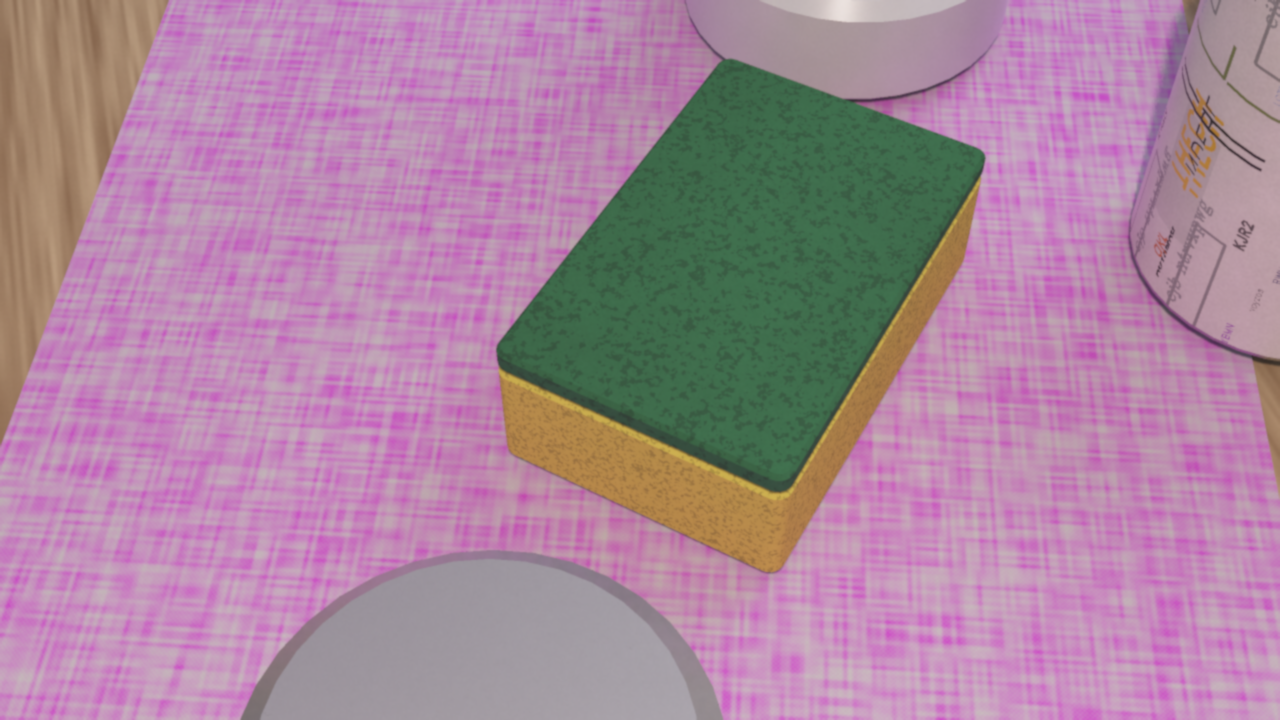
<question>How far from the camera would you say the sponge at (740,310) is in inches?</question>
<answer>14.7 inches.</answer>
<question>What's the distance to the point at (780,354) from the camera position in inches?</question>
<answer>14.4 inches.</answer>
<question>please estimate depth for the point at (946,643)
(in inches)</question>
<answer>14.4 inches.</answer>
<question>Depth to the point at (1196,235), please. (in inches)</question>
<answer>15.6 inches.</answer>
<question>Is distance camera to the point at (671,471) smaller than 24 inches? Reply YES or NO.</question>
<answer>YES.</answer>
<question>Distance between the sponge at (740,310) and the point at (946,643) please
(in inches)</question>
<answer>3.3 inches.</answer>
